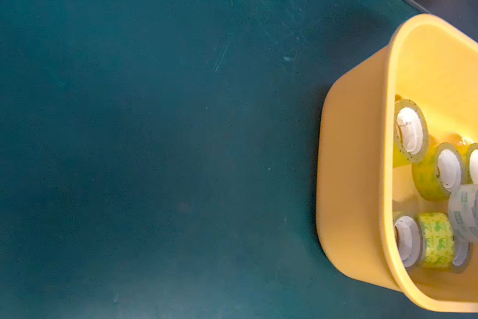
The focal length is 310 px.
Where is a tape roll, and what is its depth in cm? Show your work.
Position in the image: (474, 204)
Endpoints: (475, 184), (475, 241)
Span in pixels = 241 - 184 = 57 px
Actual span ≈ 4.2 cm
Distance = focal length · actual span / span in pixels = 310 · 4.2 / 57 = 22.8 cm
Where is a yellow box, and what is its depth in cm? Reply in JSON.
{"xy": [476, 98], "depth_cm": 25.2}
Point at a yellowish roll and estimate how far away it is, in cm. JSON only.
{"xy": [434, 221], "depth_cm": 21.9}
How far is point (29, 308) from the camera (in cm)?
13.8
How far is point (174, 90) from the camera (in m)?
0.175
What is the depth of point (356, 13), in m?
0.247
